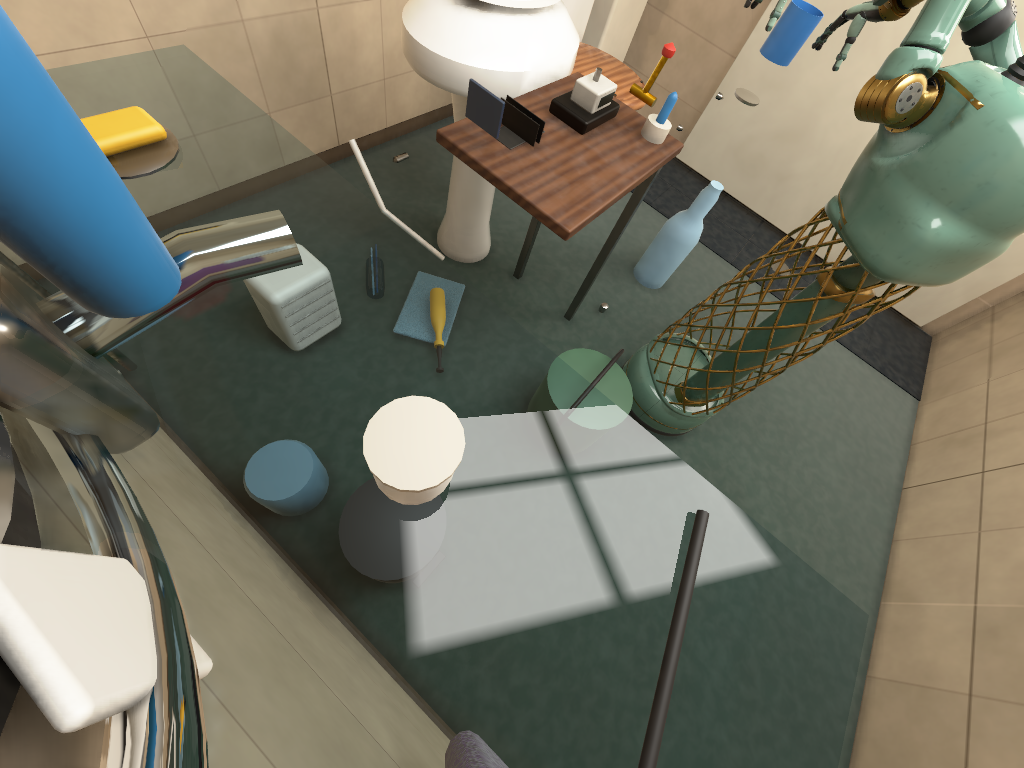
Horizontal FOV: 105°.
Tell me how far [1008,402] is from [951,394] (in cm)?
30.6

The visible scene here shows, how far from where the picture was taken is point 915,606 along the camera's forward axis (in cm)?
142.9

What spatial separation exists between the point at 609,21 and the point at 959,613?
2.917m

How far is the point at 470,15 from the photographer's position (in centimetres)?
102.1

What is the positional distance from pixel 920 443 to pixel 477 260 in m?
2.355

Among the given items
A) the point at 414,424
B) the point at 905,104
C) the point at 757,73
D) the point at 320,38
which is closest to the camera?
the point at 414,424

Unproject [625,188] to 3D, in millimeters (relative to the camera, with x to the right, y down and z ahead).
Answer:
(278, -478, 961)

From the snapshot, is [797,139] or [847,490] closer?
[847,490]

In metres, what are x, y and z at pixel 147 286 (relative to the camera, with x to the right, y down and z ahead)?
(-0.324, -0.087, 0.349)

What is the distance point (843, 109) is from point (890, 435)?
169.6 cm

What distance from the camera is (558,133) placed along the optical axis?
1.006 metres

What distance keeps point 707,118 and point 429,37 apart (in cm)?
212.6

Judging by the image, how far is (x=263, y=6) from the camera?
4.464 ft

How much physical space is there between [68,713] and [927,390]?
10.405 feet

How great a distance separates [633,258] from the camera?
7.098ft

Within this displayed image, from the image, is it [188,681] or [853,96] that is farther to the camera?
[853,96]

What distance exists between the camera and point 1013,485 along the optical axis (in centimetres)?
144.8

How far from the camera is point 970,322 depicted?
89.14 inches

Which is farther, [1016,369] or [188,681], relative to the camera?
[1016,369]

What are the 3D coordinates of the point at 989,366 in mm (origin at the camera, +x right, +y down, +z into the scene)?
(2342, -86, 1928)

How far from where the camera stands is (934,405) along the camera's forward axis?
80.32 inches

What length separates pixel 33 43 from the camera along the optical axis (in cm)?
104.4

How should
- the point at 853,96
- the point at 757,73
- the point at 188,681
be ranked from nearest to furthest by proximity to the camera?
the point at 188,681 < the point at 853,96 < the point at 757,73
